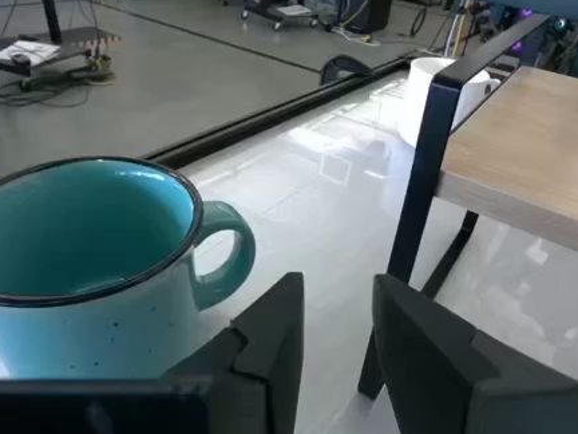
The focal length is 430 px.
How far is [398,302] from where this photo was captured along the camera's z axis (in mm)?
87

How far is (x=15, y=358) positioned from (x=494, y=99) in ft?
0.808

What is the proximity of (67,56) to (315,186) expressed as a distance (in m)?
2.294

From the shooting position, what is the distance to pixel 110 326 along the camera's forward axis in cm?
17.2

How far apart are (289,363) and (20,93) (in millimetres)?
2587

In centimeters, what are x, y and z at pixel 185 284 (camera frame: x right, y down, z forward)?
(-4.7, 3.1, 19.9)

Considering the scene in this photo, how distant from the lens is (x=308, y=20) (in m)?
3.312

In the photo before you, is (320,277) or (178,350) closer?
(178,350)

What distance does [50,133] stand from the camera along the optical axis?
6.236 feet

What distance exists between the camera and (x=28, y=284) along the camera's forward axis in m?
0.226

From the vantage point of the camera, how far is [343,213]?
391 millimetres

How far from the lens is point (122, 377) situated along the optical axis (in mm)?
194

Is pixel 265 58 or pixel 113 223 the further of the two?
pixel 265 58

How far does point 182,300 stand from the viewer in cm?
20.2

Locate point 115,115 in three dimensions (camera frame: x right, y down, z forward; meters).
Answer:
(-0.810, -0.473, 2.043)

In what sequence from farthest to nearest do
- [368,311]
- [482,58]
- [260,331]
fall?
[368,311] → [482,58] → [260,331]

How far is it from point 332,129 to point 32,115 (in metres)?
1.969
